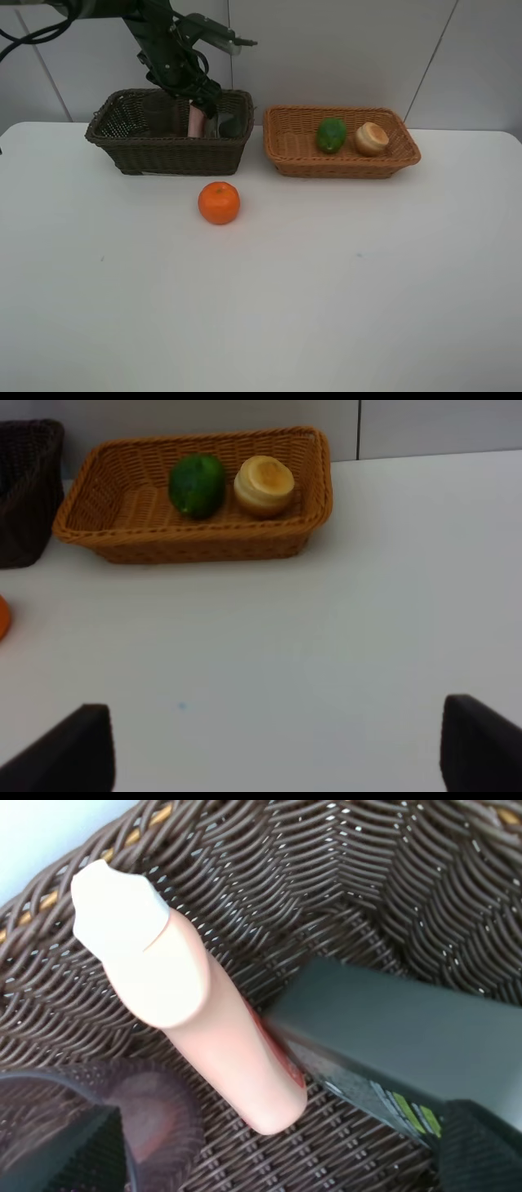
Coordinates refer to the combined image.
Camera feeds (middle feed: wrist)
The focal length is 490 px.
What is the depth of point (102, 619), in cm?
51.6
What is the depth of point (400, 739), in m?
0.391
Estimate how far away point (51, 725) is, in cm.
43.6
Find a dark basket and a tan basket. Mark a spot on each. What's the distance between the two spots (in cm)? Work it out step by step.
Dark basket: pixel (24, 490), depth ≈ 52.7 cm
Tan basket: pixel (195, 552), depth ≈ 53.5 cm
Offset in the image plane ≈ 19.1 cm
Depth offset = 53.5 - 52.7 = 0.8 cm
Distance = √(offset in the image plane² + depth offset²) = √(19.1² + 0.8²) = 19.1 cm
